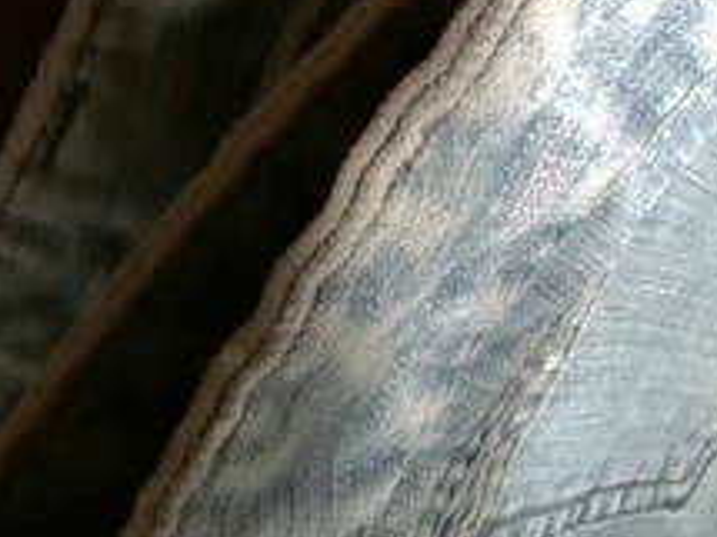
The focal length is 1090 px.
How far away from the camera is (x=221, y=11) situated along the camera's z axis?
13.1 cm

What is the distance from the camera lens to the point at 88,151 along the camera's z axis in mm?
132

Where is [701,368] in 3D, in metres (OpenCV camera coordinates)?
(0.071, 0.021, 0.226)

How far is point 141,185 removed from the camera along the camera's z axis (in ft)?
0.459

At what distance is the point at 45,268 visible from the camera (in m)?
0.139

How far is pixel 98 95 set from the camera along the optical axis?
129mm

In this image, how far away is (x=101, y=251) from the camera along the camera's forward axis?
0.142 m

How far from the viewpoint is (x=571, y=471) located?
0.210 metres

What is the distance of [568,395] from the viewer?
0.635ft

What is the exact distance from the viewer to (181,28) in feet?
0.425
